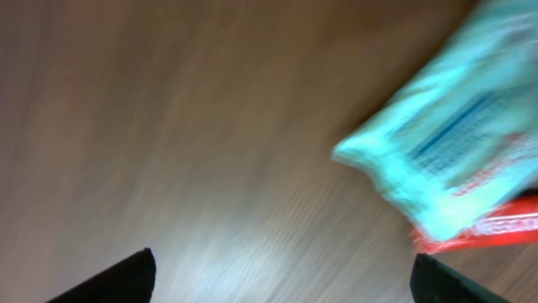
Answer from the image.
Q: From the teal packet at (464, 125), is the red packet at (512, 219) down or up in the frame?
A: down
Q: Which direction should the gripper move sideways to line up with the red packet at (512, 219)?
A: right
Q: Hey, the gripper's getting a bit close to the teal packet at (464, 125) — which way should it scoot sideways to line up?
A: right
